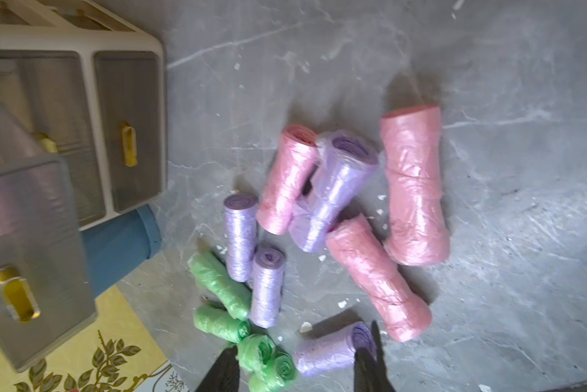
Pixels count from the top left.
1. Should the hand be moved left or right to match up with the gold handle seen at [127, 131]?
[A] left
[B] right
[A] left
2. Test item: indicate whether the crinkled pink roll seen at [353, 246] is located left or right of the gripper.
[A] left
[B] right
[B] right
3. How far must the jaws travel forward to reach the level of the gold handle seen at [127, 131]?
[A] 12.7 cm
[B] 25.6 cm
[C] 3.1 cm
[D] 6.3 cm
[B] 25.6 cm
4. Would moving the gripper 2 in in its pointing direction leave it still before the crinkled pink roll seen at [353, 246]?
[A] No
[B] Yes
[B] Yes
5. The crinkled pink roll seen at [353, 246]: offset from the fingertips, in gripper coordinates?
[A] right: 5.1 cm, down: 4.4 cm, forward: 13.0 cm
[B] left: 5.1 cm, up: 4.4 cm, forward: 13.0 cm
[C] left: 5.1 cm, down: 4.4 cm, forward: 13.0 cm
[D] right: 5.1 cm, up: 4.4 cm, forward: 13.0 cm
[A] right: 5.1 cm, down: 4.4 cm, forward: 13.0 cm
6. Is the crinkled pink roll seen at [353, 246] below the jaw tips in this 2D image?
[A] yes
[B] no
[B] no
